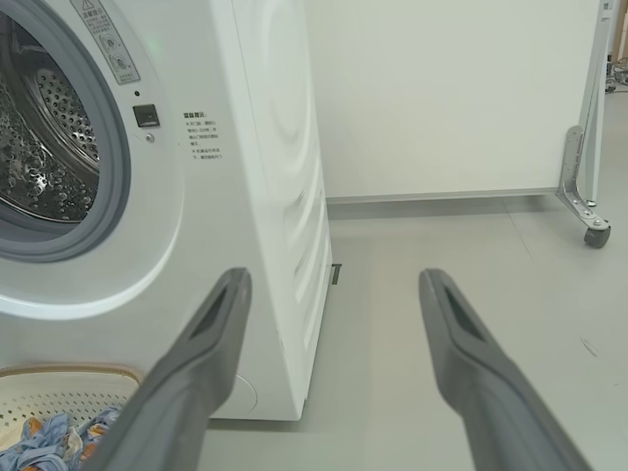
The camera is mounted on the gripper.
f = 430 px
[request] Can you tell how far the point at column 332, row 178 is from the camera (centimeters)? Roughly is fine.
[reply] About 110 centimeters.
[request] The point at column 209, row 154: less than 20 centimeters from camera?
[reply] No.
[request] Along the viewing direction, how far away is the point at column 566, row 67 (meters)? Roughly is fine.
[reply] About 0.90 meters.
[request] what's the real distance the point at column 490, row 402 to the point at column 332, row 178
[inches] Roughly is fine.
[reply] About 41 inches.
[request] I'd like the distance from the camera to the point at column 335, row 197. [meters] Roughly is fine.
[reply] About 1.12 meters.
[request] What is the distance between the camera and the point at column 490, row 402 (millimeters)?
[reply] About 74 millimeters.
